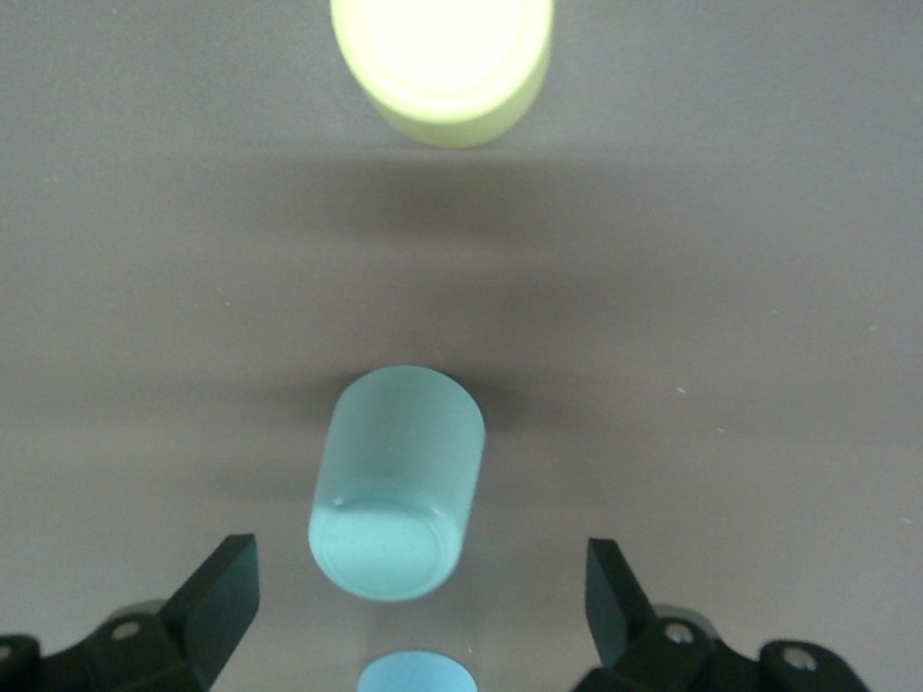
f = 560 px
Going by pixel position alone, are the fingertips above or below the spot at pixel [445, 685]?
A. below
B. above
B. above
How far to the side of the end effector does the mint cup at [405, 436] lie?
0.012 m left
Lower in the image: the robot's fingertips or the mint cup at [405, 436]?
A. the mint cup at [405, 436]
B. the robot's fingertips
B. the robot's fingertips
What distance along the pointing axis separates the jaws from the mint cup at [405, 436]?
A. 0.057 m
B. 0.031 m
A. 0.057 m
